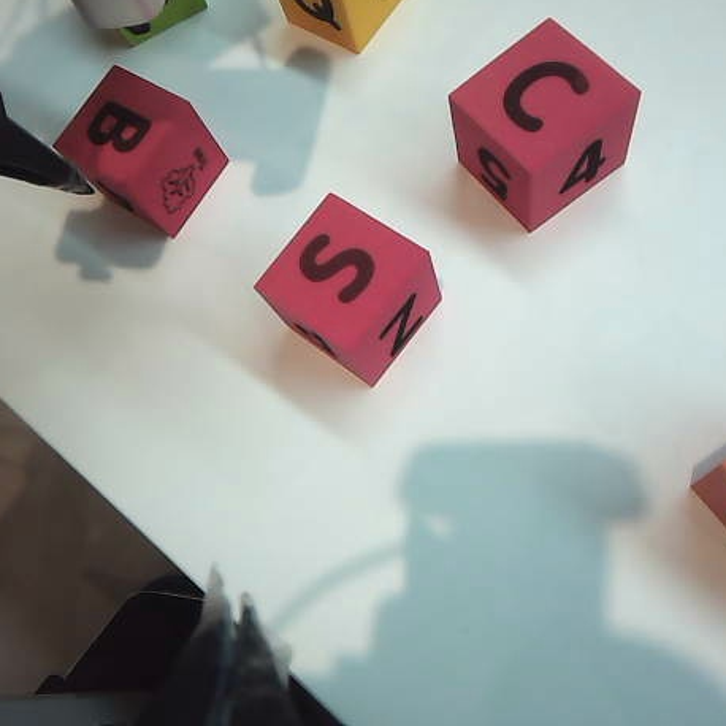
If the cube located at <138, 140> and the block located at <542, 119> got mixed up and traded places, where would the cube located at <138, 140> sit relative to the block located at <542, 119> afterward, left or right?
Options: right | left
right

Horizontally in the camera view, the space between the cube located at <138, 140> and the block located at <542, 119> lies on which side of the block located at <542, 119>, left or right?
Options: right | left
left

